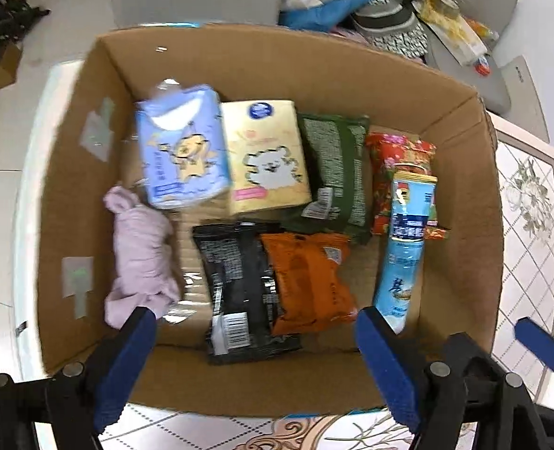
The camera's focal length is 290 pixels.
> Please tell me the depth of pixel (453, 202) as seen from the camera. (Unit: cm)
Approx. 24.4 cm.
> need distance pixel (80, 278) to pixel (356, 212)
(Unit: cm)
Approx. 22.7 cm.
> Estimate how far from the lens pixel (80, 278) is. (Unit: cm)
Approx. 18.3 cm.
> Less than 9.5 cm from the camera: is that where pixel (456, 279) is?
No.
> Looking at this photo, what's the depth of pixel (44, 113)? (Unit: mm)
Approx. 239 mm.
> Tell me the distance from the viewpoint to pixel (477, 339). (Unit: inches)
Approx. 7.4 in.
